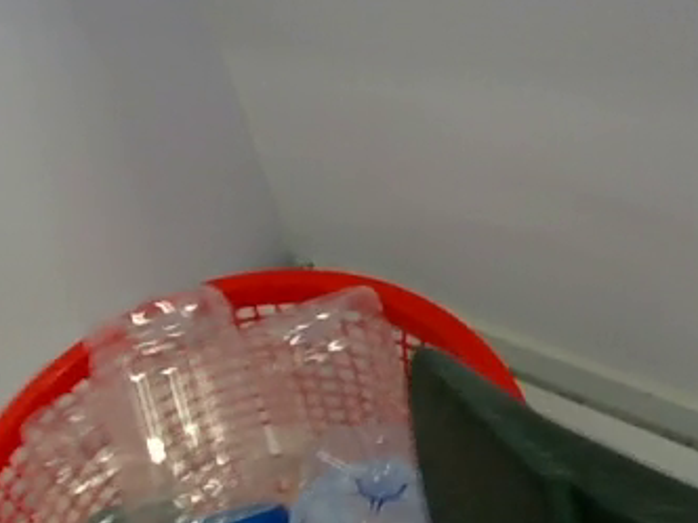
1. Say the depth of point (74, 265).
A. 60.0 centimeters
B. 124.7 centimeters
A.
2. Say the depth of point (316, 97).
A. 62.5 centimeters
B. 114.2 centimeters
A.
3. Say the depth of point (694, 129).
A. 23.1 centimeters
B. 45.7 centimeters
B.
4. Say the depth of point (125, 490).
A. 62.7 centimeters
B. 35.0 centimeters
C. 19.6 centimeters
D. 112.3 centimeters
B.
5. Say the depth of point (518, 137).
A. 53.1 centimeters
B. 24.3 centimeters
A.
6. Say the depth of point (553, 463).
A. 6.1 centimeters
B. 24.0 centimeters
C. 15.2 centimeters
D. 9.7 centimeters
D.
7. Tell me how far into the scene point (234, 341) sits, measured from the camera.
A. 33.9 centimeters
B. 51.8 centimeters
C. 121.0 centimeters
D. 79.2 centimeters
A.
